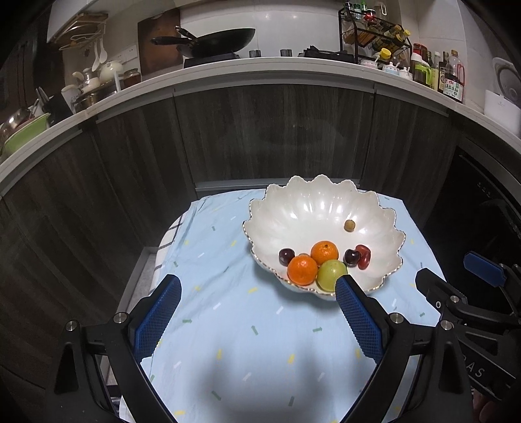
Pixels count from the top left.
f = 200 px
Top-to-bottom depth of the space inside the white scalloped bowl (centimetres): 6
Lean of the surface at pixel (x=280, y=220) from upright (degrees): 49
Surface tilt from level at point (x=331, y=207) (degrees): 43
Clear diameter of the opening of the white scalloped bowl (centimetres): 27
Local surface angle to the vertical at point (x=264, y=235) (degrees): 39
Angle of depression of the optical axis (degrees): 39
